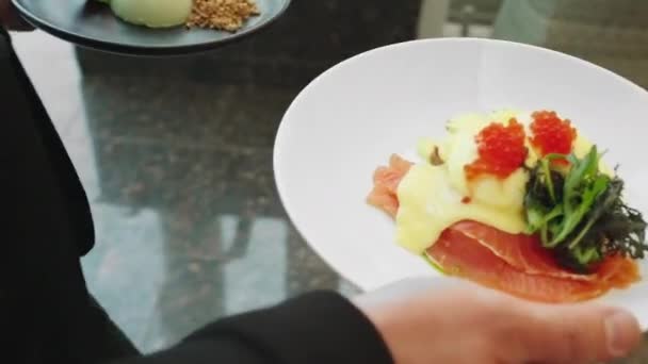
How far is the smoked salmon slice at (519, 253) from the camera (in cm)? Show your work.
Edge pixels: (374, 176), (627, 287)
True size: about 25.0 cm
Apparent size = sqrt((627 - 374)^2 + (287 - 176)^2) = 276 px
Focal length: about 660 px
Depth = focal length * true size / apparent size = 660 * 25.0 / 276 = 59.8 cm
